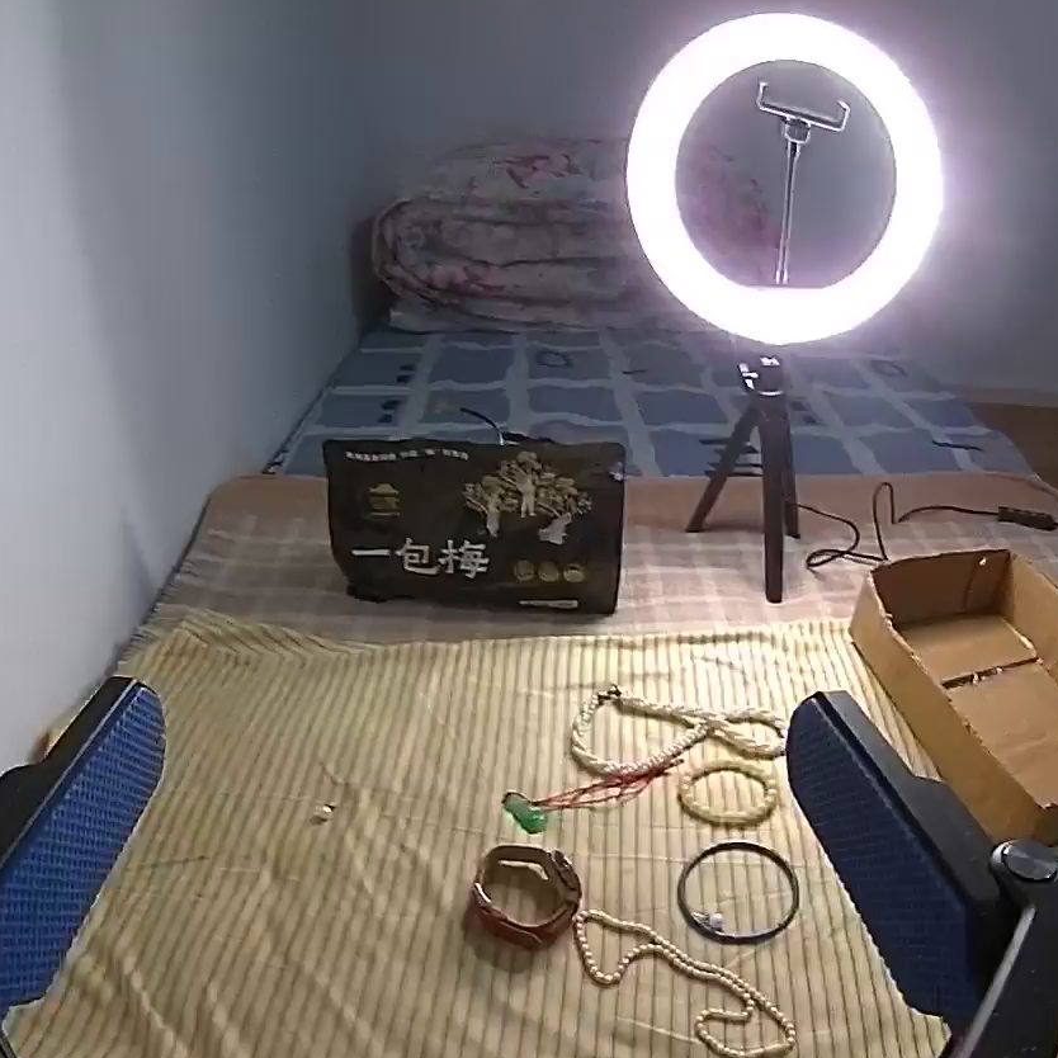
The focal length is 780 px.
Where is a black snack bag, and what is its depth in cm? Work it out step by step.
Pixel: (476, 544)
Edge pixels: (326, 509), (622, 529)
Size in pixels = √((622 − 326)² + (529 − 509)²) = 297 px
Real size ≈ 23.7 cm
Distance = focal length × real size / size in pixels = 780 × 23.7 / 297 = 62.2 cm
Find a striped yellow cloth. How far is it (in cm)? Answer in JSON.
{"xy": [277, 1039], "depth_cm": 30.9}
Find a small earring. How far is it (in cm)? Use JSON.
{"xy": [321, 816], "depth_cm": 44.4}
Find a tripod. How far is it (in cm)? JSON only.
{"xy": [784, 204], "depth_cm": 54.3}
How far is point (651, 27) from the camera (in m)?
1.531
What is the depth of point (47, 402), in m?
0.508
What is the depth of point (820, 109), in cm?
49.2
